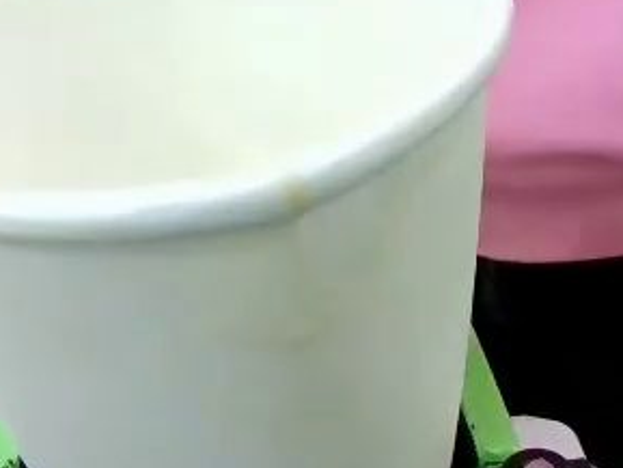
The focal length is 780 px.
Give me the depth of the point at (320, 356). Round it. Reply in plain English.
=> The z-distance from the camera to the point at (320, 356) is 3 in.
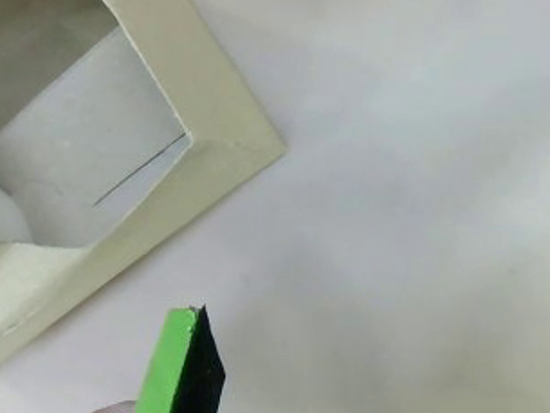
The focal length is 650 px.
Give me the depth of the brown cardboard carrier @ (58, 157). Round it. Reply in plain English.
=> The z-distance from the camera to the brown cardboard carrier @ (58, 157) is 11 in.
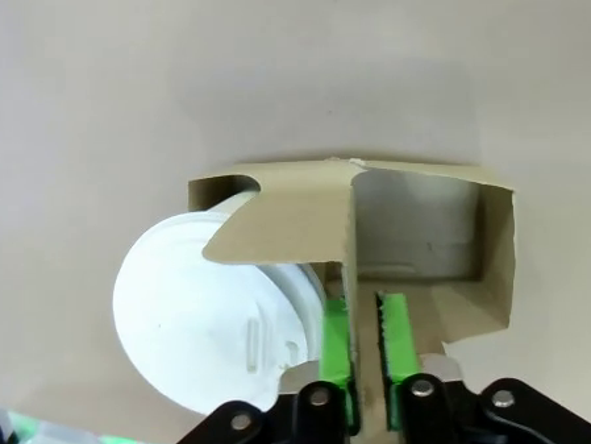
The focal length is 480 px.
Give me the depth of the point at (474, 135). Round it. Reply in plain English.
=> The z-distance from the camera to the point at (474, 135) is 12 in.
